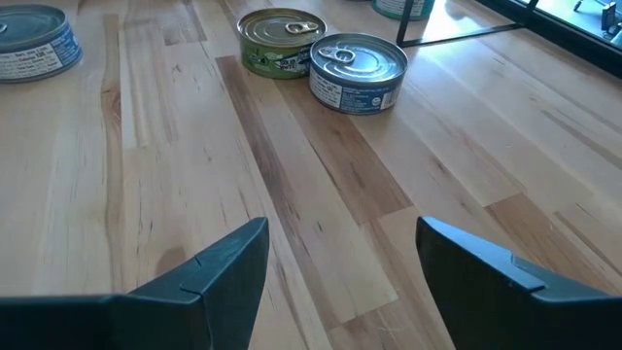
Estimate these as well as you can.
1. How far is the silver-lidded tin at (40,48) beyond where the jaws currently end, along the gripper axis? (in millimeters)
191
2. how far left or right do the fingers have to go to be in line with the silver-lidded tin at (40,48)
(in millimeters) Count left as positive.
246
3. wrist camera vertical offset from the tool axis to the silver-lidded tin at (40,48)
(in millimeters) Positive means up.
64
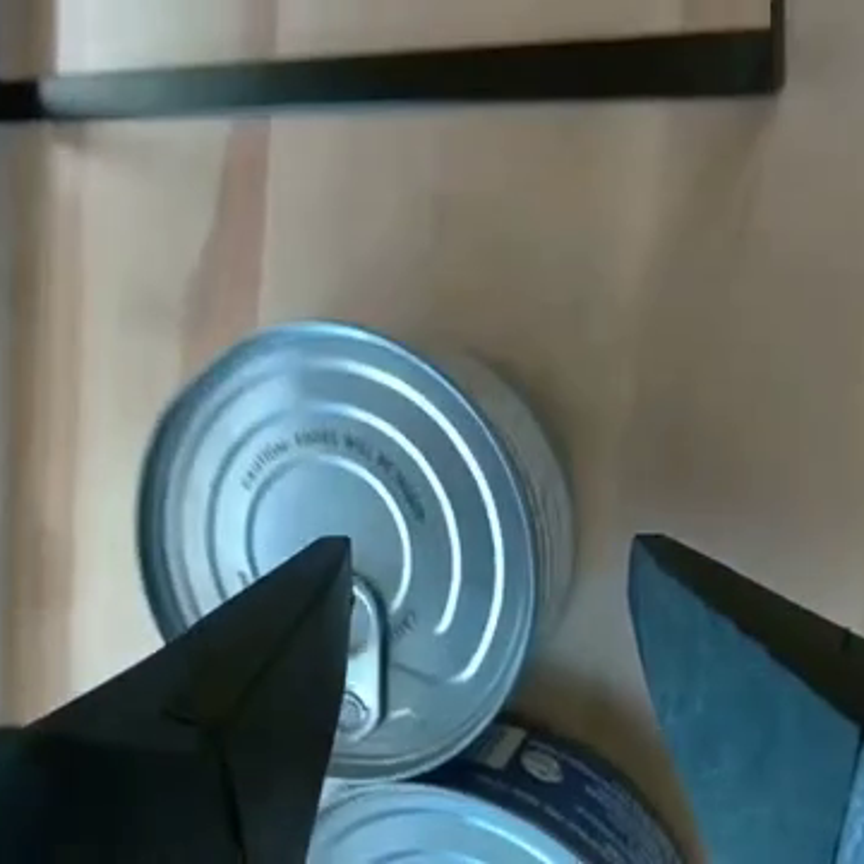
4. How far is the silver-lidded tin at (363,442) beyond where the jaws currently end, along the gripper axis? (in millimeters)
32
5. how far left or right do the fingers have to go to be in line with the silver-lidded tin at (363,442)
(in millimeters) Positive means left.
22
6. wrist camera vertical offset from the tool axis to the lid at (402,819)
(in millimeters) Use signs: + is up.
-60
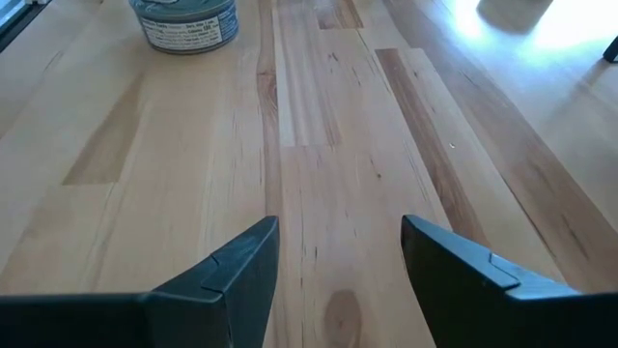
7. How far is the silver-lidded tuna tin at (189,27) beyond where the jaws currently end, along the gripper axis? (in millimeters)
179
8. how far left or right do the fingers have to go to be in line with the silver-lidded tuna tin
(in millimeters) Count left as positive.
112
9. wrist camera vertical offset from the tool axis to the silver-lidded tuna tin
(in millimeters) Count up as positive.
78
